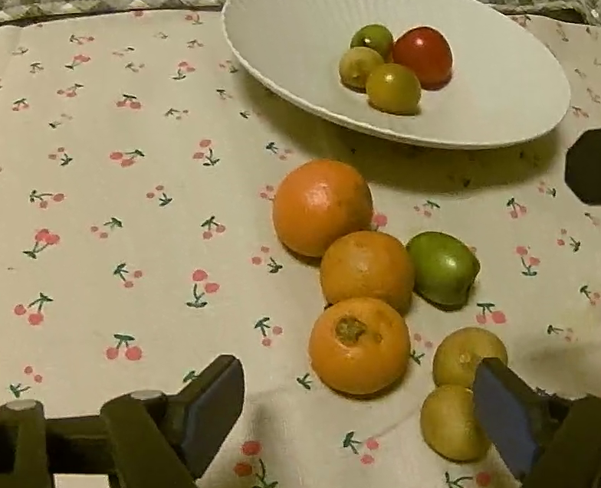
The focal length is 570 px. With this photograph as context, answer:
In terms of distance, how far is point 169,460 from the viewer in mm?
80

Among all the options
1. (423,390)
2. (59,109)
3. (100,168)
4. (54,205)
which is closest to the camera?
(423,390)

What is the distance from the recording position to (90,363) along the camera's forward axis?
197 mm

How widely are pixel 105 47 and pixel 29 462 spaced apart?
33.0cm

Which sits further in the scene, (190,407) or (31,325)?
(31,325)

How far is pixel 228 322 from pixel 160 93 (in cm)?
15.5

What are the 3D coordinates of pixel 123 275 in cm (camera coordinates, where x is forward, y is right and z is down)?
(22.6, -7.2, 1.3)

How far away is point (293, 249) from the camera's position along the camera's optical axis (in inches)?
9.09

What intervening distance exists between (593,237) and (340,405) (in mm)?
167

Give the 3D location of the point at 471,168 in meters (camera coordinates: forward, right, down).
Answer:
(0.291, 0.090, -0.040)

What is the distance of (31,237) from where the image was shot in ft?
0.76

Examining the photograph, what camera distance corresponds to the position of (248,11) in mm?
324

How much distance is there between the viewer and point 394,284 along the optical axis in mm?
205

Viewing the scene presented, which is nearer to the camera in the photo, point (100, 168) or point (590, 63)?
point (100, 168)

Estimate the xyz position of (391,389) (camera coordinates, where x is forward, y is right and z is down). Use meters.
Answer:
(0.201, 0.032, 0.053)

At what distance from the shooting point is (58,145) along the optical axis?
0.897 feet

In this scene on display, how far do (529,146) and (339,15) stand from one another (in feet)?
0.50

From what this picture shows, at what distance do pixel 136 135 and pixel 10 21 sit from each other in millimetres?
170

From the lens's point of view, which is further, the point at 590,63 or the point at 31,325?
the point at 590,63

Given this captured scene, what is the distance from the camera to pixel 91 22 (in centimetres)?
35.6

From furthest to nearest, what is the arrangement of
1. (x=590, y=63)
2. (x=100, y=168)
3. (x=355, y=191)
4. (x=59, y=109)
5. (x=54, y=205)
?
(x=590, y=63) → (x=59, y=109) → (x=100, y=168) → (x=54, y=205) → (x=355, y=191)

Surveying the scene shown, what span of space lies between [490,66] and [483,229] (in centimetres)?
13.9

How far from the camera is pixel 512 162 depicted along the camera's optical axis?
1.013 ft
